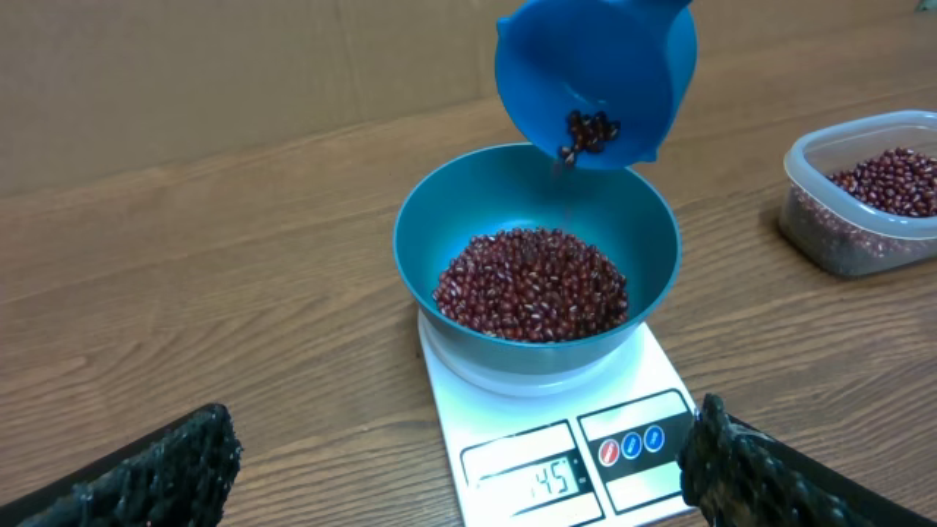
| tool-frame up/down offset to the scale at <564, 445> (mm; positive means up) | -146 |
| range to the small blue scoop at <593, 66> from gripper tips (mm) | 179 |
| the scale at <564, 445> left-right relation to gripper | right |
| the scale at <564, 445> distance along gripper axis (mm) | 133 |
